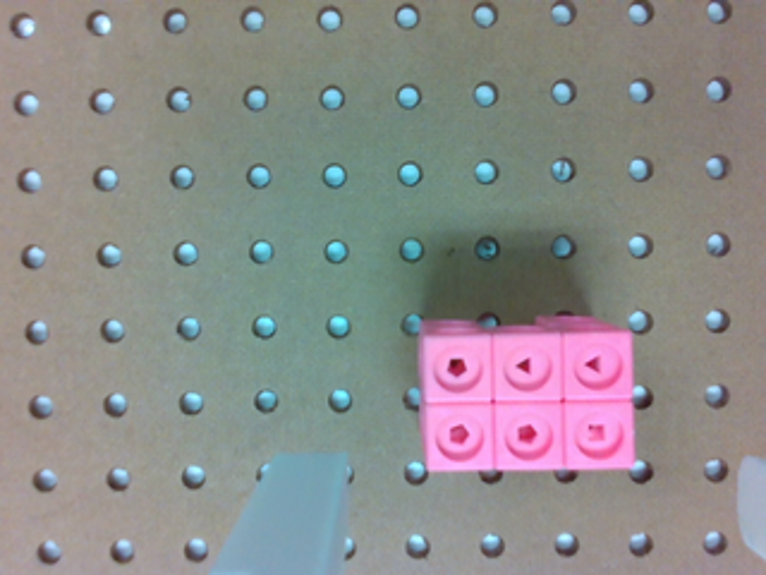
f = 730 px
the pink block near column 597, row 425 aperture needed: 0.02 m.
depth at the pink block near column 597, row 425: 0.21 m.
